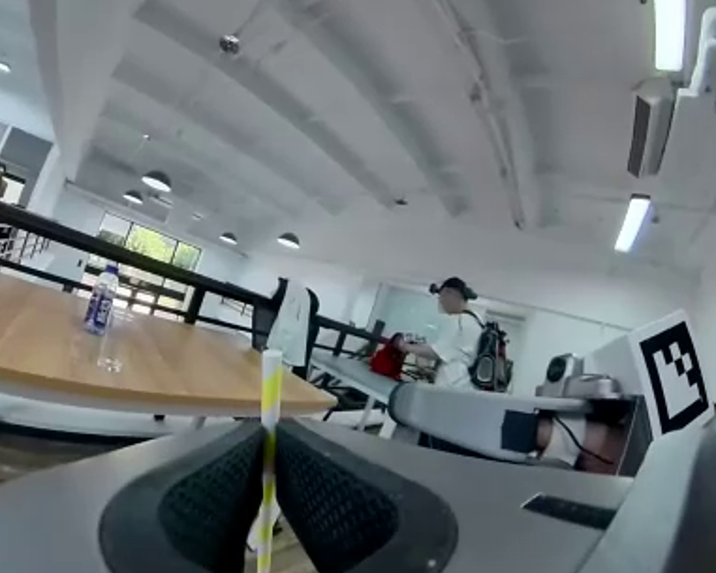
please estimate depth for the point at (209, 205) 21.7 feet.
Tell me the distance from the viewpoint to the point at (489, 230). 18.3 feet.
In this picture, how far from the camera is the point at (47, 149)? 8.9 feet.
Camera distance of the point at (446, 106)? 10.3 feet.
